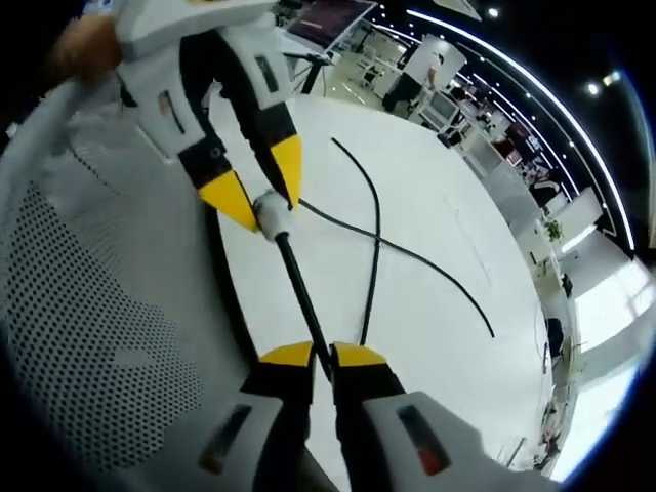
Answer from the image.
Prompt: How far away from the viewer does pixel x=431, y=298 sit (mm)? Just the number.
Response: 343

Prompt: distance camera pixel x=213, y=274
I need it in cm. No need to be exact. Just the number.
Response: 23

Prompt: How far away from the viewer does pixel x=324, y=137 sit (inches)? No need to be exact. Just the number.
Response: 18

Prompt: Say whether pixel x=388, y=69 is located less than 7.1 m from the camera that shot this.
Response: yes

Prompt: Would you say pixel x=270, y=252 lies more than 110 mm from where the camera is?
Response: yes

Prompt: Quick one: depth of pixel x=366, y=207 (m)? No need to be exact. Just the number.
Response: 0.38

